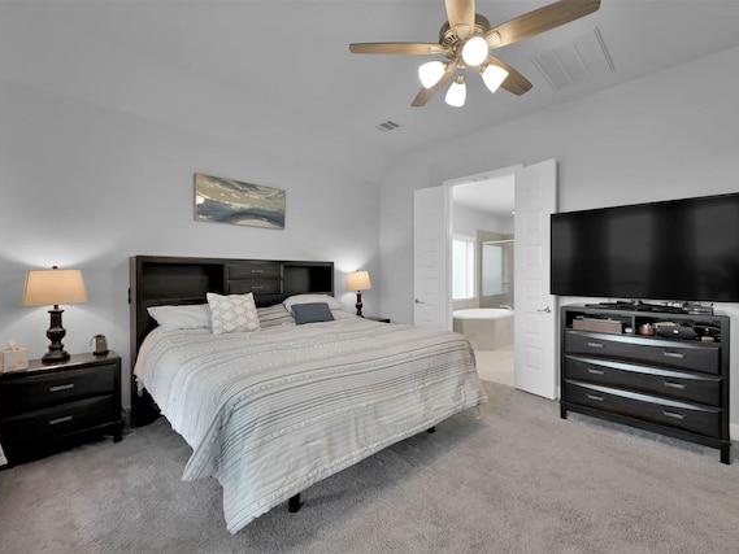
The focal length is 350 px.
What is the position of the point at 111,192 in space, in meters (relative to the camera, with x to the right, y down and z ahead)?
(-2.25, -0.74, 3.21)

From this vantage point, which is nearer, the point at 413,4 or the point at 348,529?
the point at 348,529

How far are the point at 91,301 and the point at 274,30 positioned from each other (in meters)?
2.65

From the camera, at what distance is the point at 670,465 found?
223 centimetres

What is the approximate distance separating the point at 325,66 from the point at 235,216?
72.9 inches

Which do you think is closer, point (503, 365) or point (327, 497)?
point (327, 497)

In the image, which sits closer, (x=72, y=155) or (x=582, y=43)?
(x=582, y=43)

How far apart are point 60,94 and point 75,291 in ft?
5.32

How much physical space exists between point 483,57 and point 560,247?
81.6 inches

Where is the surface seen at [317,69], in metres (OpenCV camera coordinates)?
(-0.42, -1.71, 2.94)

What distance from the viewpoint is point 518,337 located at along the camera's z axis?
3.77 m

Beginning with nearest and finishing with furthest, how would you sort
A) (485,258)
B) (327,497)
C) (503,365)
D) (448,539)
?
(448,539) < (327,497) < (503,365) < (485,258)

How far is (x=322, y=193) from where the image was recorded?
15.6 feet

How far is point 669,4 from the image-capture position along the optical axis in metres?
2.20

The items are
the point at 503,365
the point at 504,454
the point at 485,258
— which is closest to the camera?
the point at 504,454

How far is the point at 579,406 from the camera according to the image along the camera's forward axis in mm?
2910

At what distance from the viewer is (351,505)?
193 cm

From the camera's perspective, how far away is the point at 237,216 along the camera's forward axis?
397 cm

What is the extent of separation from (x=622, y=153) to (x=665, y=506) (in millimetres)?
2804

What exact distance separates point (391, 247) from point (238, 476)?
157 inches

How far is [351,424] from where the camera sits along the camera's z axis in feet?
6.49

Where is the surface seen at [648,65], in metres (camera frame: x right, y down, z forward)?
(2.32, -1.76, 2.83)

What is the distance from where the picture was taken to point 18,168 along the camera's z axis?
2.80 metres
